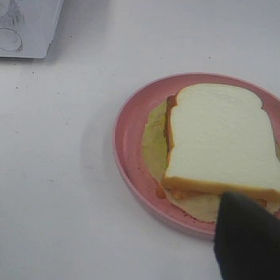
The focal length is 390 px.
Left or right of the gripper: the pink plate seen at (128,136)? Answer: right
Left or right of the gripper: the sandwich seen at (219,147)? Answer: right
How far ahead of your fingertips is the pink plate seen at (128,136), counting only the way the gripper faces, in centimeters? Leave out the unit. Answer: 30.7
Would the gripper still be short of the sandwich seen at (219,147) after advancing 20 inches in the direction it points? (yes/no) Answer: no
